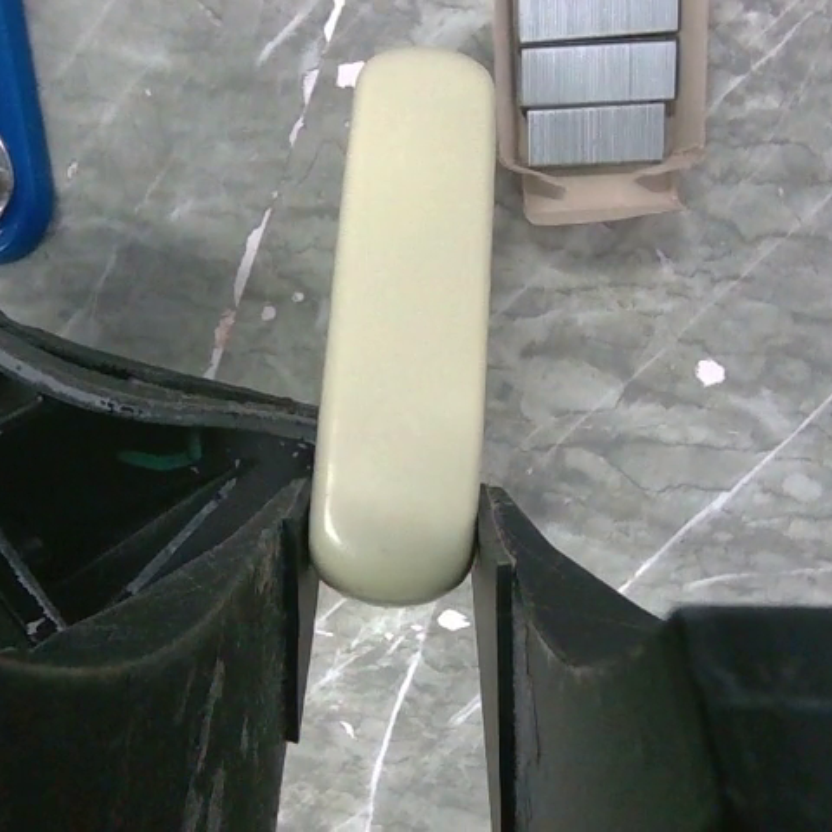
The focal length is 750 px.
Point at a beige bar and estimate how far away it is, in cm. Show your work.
Location: (397, 451)
Edge pixels: (386, 604), (430, 51)
Apparent span = √((430 − 386)² + (604 − 51)²) = 555 px
Physical span ≈ 10.0 cm
Depth = focal length × physical span / apparent span = 750 × 10.0 / 555 = 13.5 cm
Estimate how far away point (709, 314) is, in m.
0.185
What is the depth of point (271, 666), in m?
0.104
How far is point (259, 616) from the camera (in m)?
0.097
